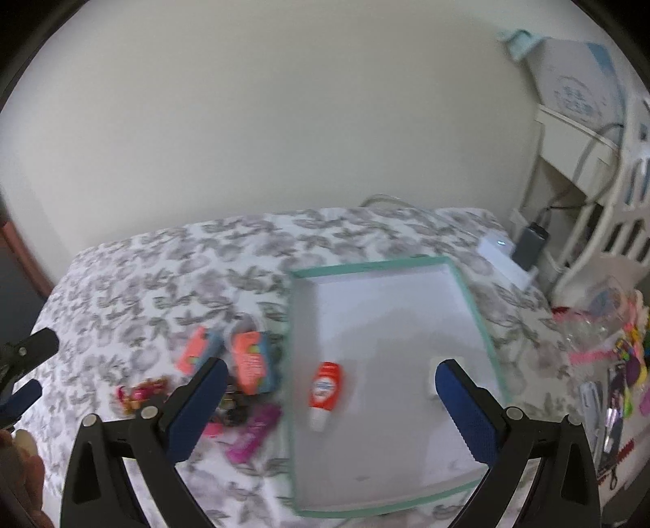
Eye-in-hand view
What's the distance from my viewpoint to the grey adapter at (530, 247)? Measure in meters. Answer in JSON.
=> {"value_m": 0.284}
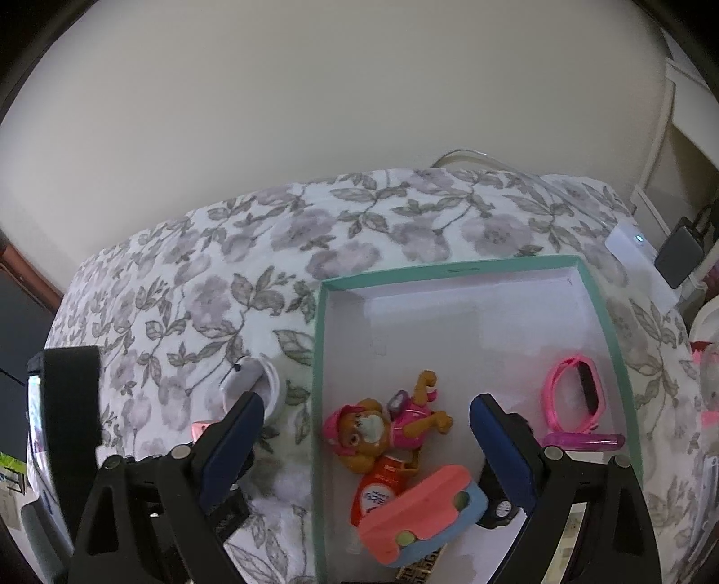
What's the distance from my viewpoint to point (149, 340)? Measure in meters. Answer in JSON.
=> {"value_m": 0.268}
